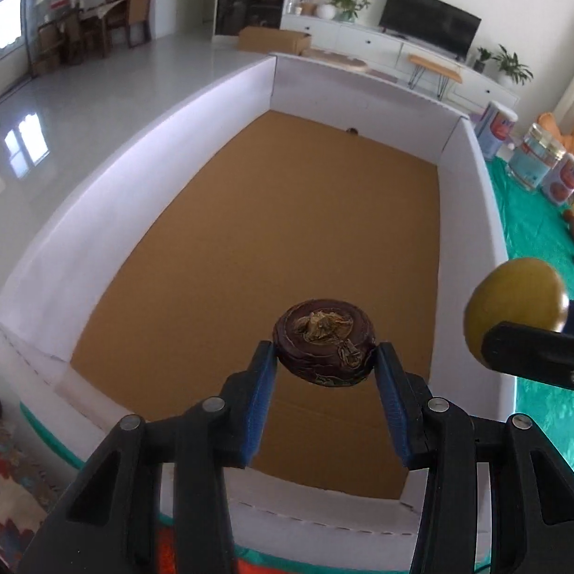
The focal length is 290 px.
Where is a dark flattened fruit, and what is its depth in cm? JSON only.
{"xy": [325, 342], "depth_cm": 11.2}
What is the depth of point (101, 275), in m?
0.194
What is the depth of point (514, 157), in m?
0.461
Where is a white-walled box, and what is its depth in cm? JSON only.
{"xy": [475, 190], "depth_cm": 24.6}
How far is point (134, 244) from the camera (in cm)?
23.2
